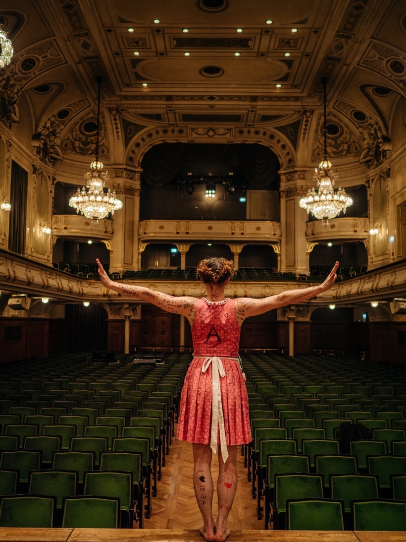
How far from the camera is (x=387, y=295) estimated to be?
49.1ft

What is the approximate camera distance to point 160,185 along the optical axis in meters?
28.7

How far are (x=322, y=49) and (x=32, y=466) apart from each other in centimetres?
1798

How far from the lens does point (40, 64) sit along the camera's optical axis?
1778 cm

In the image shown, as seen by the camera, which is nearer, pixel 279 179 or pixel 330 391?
pixel 330 391

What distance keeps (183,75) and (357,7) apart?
8052 millimetres

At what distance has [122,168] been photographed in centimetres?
2562

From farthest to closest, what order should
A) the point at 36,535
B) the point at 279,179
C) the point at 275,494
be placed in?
the point at 279,179
the point at 275,494
the point at 36,535

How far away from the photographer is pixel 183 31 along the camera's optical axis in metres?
17.5

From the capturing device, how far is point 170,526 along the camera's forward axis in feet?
17.1

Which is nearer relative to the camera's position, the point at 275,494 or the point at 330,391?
the point at 275,494

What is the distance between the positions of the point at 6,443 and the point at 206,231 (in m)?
21.3

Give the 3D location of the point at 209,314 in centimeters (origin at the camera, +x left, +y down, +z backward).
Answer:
(-4, 27, -295)

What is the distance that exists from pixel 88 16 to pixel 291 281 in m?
14.2

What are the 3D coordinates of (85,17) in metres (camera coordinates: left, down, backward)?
(3.99, -8.63, -16.12)

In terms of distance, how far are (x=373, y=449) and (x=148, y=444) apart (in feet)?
8.96

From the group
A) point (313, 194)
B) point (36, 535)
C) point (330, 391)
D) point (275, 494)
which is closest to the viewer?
point (36, 535)

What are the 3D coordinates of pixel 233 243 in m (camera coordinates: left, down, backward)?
(-1.72, -1.54, -26.77)

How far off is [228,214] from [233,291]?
7.87m

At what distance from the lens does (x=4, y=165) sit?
17.6 metres

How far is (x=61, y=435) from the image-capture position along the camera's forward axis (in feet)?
21.3

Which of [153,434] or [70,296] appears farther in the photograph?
[70,296]

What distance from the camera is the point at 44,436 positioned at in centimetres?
581
